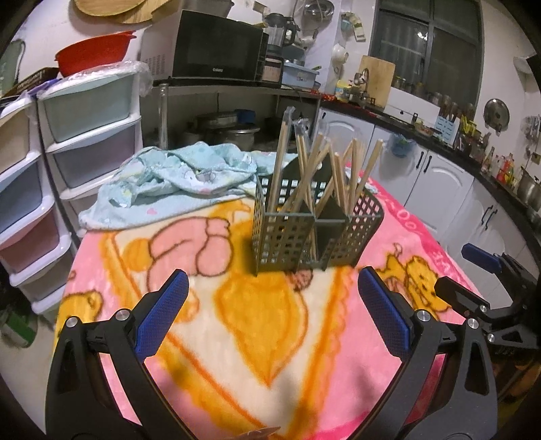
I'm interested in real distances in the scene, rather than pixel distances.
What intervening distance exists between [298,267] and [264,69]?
941mm

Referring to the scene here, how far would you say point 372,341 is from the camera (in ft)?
0.712

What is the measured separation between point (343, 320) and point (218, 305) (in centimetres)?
16.5

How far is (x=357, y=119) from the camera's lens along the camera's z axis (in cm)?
123.1

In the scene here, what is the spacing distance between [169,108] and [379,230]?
1030 mm

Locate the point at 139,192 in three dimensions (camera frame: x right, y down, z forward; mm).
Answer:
(-247, -44, 338)

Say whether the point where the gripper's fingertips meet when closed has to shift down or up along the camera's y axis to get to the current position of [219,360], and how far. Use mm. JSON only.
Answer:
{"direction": "down", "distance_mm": 123}

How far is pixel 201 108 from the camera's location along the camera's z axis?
101.0cm

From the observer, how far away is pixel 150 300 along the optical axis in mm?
78

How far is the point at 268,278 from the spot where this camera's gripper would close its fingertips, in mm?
165

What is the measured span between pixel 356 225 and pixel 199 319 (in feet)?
0.775

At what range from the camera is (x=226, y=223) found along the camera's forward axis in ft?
1.204

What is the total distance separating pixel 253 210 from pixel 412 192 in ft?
4.291

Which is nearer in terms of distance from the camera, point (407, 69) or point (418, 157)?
point (418, 157)

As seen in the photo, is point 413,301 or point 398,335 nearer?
point 398,335

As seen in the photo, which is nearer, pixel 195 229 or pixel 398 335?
pixel 398 335

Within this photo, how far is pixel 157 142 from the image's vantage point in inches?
30.62

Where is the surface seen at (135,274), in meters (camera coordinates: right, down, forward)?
(-0.194, 0.084, 0.246)

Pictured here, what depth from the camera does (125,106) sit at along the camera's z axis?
458 millimetres

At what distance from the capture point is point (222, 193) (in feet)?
1.389

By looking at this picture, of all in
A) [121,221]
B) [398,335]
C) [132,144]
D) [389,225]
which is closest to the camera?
[398,335]

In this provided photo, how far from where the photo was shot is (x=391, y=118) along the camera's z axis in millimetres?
1388

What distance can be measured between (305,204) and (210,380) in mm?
242

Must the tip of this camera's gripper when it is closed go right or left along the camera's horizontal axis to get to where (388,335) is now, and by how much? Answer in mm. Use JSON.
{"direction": "right", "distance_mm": 46}

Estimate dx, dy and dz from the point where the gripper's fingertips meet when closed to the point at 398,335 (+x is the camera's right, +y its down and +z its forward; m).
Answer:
(0.046, 0.008, -0.076)

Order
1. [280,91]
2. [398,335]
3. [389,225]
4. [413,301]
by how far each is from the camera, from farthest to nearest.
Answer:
1. [280,91]
2. [389,225]
3. [413,301]
4. [398,335]

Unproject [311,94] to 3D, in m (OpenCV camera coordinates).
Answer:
(0.266, -0.776, 1.159)
